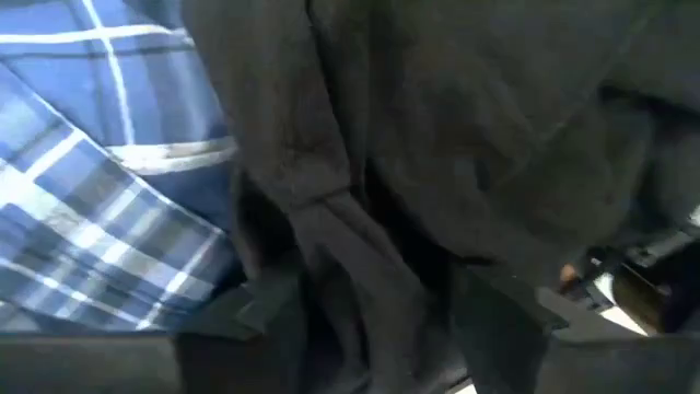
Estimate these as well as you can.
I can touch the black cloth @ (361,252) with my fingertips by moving 1 cm to the left, 1 cm up and 2 cm back.
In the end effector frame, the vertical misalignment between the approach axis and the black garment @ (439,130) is 4 cm up.
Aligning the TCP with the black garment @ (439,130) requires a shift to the right.
